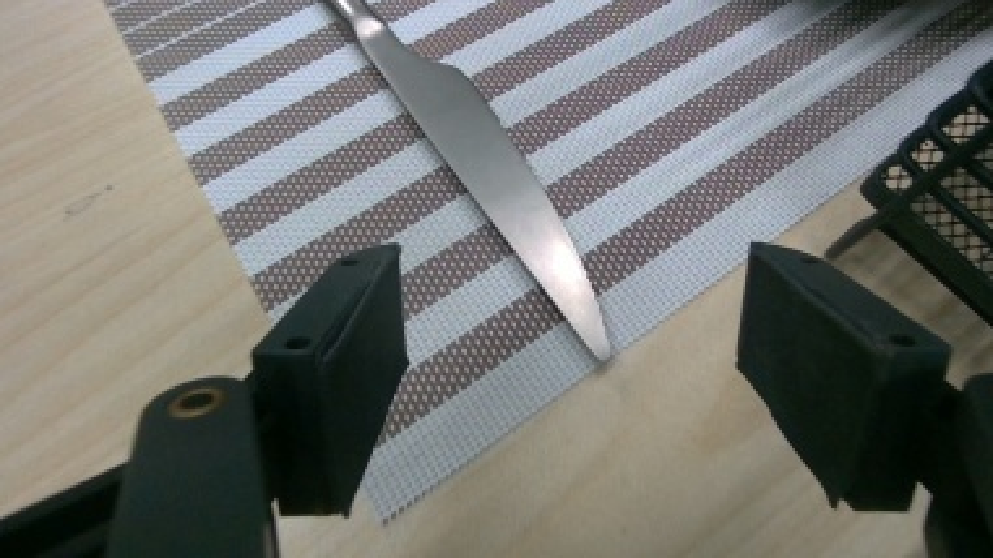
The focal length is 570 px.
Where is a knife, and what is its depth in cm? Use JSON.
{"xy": [483, 155], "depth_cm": 15.9}
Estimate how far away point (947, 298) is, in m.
0.147
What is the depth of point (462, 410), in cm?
13.5
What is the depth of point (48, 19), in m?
0.186
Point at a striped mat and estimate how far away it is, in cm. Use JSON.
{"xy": [707, 129], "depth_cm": 16.8}
